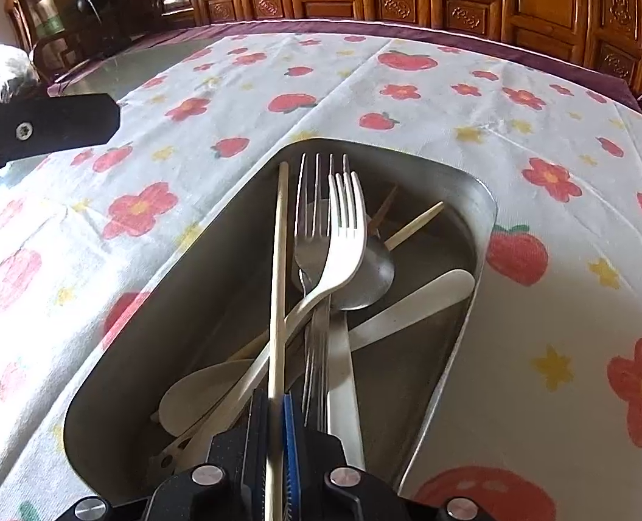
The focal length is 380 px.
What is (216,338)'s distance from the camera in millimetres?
190

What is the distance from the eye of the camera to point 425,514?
65 mm

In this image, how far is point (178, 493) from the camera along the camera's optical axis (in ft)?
0.203

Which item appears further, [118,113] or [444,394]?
[444,394]

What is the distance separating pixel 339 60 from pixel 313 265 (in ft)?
1.329

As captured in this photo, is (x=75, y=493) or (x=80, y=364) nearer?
(x=75, y=493)

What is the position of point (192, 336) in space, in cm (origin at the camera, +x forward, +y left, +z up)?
(17.4, 6.3, -3.7)

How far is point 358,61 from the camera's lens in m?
0.453

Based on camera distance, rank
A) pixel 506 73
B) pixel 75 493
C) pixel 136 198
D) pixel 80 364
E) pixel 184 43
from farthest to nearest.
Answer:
pixel 184 43 → pixel 506 73 → pixel 136 198 → pixel 80 364 → pixel 75 493

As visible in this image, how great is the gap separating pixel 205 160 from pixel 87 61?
1.512m

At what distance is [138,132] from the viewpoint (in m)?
0.380

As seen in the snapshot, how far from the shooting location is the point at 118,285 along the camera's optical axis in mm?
225

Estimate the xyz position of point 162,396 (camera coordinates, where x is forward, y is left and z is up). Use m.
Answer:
(0.160, 0.076, -0.064)

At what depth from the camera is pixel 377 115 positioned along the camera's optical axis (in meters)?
0.340

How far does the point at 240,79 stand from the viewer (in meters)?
0.442

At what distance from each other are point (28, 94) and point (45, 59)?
19.7cm

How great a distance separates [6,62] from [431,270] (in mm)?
2011

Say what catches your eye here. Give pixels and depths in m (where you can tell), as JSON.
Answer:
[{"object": "pale wooden chopstick", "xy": [279, 290]}, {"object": "steel tray", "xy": [421, 368], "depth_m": 0.173}]
